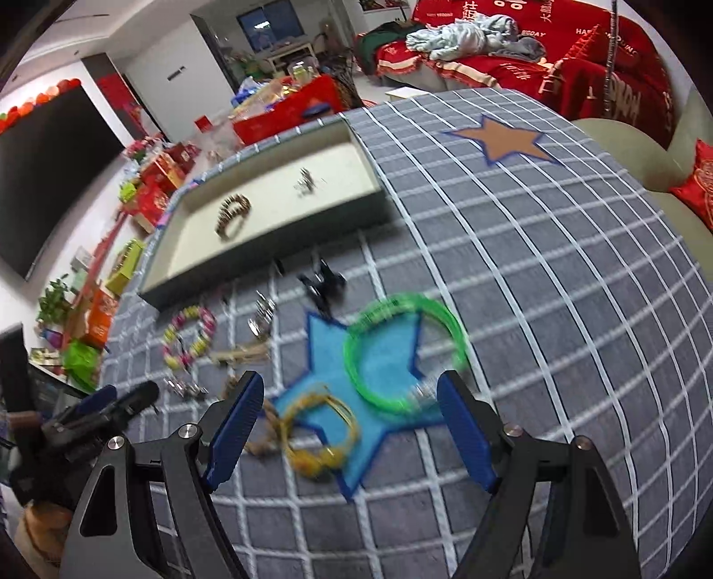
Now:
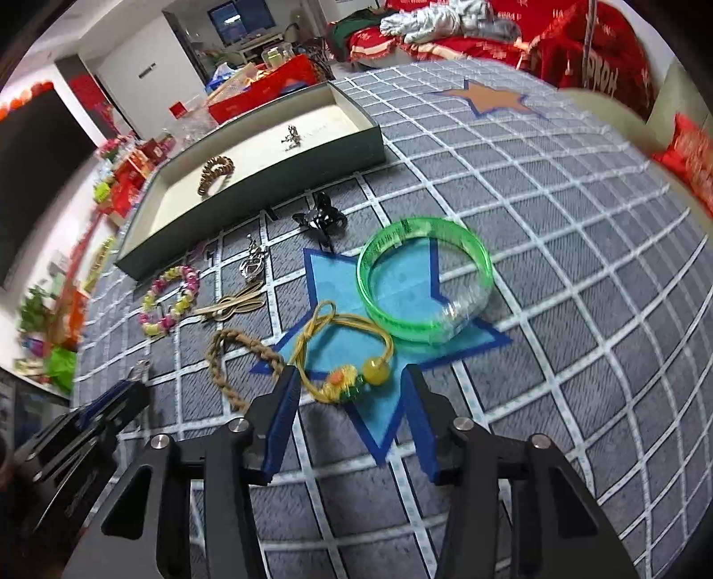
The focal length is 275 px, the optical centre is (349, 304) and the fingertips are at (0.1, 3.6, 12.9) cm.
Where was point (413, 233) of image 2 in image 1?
[402, 308]
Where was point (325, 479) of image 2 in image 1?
[305, 507]
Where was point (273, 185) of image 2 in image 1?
[282, 240]
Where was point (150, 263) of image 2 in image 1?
[171, 297]
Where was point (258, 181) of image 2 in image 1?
[269, 237]
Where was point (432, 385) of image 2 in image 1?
[396, 447]
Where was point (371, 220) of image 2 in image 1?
[367, 286]
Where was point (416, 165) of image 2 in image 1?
[417, 226]
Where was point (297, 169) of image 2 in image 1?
[304, 229]
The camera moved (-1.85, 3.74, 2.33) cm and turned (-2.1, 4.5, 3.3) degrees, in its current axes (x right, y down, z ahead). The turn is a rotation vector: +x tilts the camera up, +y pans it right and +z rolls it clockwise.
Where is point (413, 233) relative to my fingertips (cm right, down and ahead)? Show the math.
Same point in image 1: (402, 308)
Lens distortion: small
With the camera's turn undone = (402, 308) rotated by (2.1, -4.5, -3.3) degrees = (380, 296)
Parallax in y = 296 − 233 = 63 px
Pixels from centre = 296 − 304 = -8 px
Depth = (focal length × move down − pixels from centre × move ahead) / parallax = (275 × 3.74 − (-8) × 2.33) / 63 = (1028.5 − (-18.64)) / 63 = 1047.14 / 63 = 16.6 cm
Right of the camera ≈ 4.1 cm
Down from the camera ≈ -4.5 cm
From the fingertips = (right, down, depth) − fingertips = (4.1, -4.5, 16.6) − (0.1, 3.6, 12.9) = (4.0, -8.1, 3.7) cm
Is that point where the fingertips would close? no
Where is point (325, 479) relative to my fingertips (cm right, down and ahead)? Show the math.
Same point in image 1: (305, 507)
Lens distortion: too large to triangulate
Depth ≈ 11.4 cm
Right of the camera ≈ -1.2 cm
Down from the camera ≈ 8.5 cm
From the fingertips = (right, down, depth) − fingertips = (-1.2, 8.5, 11.4) − (0.1, 3.6, 12.9) = (-1.3, 4.9, -1.5) cm
Is that point where the fingertips would close? no
